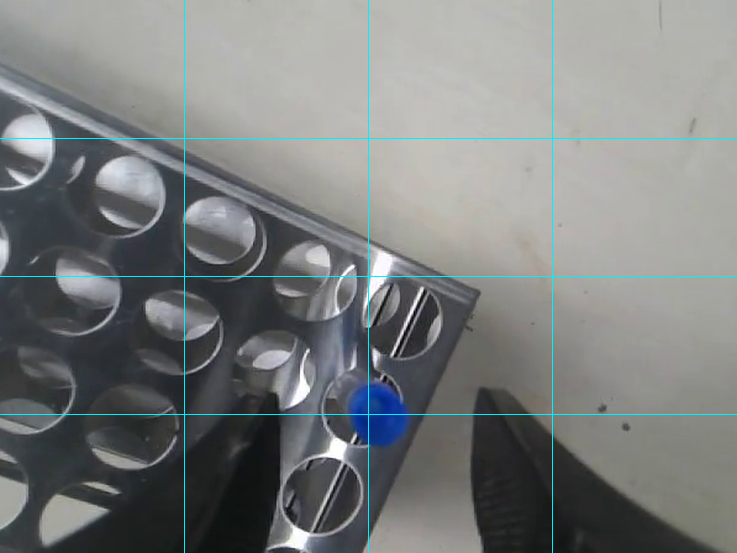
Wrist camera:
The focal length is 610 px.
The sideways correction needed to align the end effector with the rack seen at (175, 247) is 50 millimetres to the left.
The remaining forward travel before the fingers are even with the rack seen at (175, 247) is 41 millimetres.
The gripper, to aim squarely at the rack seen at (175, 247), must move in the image up.
